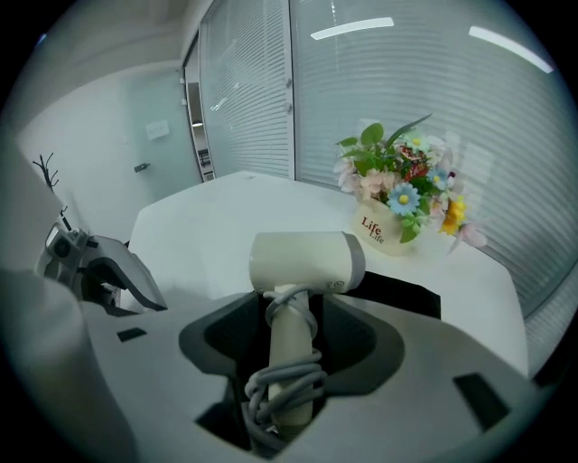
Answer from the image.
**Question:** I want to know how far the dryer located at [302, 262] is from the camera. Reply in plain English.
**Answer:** The camera is 118 mm from the dryer located at [302, 262].

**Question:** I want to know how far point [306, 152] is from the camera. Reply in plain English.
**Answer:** The camera is 467 mm from point [306, 152].

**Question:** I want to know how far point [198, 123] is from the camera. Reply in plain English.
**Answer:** The camera is 1474 mm from point [198, 123].

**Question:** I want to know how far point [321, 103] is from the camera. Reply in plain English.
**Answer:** The camera is 338 mm from point [321, 103].

